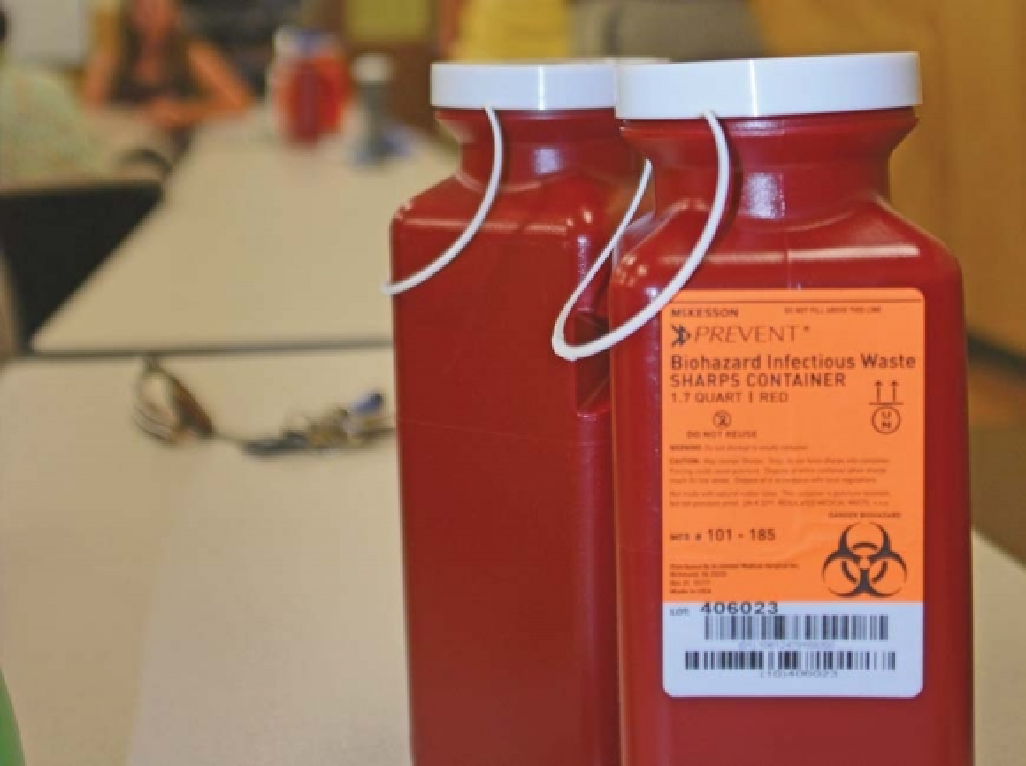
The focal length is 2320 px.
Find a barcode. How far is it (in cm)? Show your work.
Pixel: (791, 660)
Opposite edges: (685, 660), (895, 660)
Apparent span = 895 - 685 = 210 px
True span ≈ 6.4 cm
Depth = focal length · true span / apparent span = 2320 · 6.4 / 210 = 70.7 cm
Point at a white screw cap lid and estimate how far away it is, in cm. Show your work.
Pixel: (768, 85)
Opposite edges: (620, 92), (917, 78)
Apparent span = √((917 - 620)² + (92 - 78)²) = 297 px
True span ≈ 9.0 cm
Depth = focal length · true span / apparent span = 2320 · 9.0 / 297 = 70.3 cm
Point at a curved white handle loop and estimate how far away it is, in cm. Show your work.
Pixel: (673, 283)
Opposite edges: (572, 360), (729, 151)
Apparent span = √((729 - 572)² + (360 - 151)²) = 261 px
True span ≈ 7.8 cm
Depth = focal length · true span / apparent span = 2320 · 7.8 / 261 = 69.3 cm
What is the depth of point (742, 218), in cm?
70.7
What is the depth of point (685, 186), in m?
0.715
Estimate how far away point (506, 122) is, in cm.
78.8
